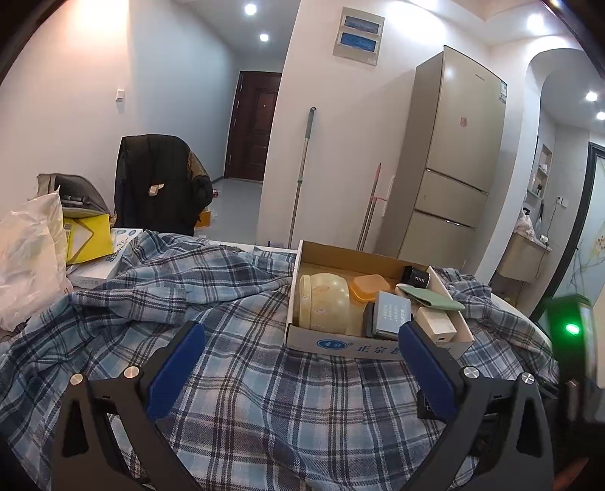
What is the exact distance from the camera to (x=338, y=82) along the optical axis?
4.131ft

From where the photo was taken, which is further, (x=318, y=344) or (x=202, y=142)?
(x=202, y=142)

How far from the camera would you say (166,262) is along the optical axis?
0.281 m

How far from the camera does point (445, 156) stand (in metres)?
1.015

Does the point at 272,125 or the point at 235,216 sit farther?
the point at 235,216

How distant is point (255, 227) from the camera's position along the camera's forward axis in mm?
2296

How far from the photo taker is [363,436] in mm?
150

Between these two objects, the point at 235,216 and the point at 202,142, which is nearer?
the point at 235,216

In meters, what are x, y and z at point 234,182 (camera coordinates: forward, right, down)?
(3.896, -1.219, -1.299)

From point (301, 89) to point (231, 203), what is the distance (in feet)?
6.182

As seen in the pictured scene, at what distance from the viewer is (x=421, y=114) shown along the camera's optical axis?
110.9 centimetres

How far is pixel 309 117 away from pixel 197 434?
166.7cm

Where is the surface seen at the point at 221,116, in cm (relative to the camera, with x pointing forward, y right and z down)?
(317.2, -133.4, -227.9)

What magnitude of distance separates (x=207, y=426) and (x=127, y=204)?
1.405m

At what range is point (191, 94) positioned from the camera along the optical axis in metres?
2.076

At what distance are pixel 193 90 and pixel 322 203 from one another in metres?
2.234

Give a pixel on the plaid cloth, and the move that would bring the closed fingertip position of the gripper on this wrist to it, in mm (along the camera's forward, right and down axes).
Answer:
(235, 378), offset (45, -58, 72)

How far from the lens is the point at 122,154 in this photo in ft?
3.121
